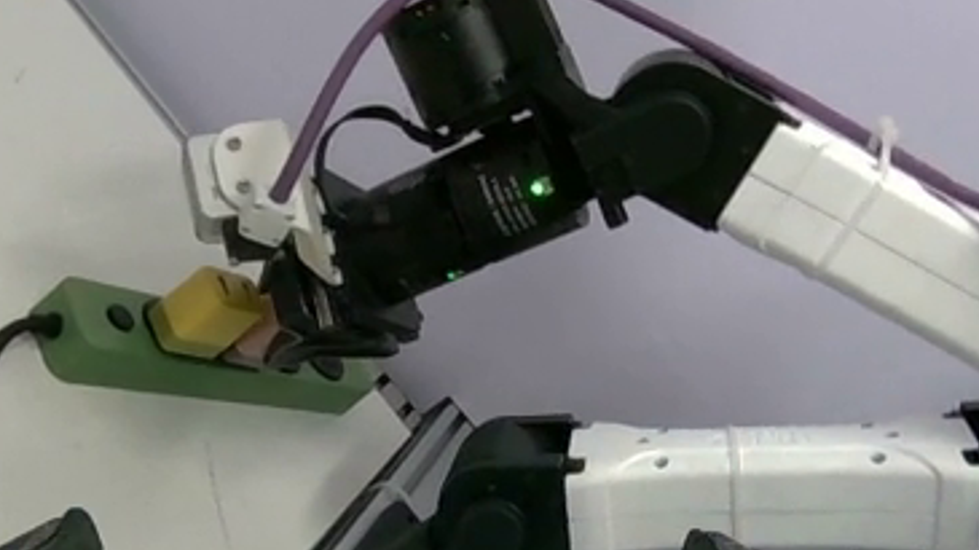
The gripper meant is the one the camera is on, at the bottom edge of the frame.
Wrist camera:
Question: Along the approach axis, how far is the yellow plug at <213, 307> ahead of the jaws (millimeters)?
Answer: I'd say 298 millimeters.

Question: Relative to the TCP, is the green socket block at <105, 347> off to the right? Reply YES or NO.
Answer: NO

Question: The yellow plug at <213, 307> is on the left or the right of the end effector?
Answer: Confirmed: left.

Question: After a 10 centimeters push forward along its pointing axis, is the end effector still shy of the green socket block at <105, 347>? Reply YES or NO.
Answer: YES

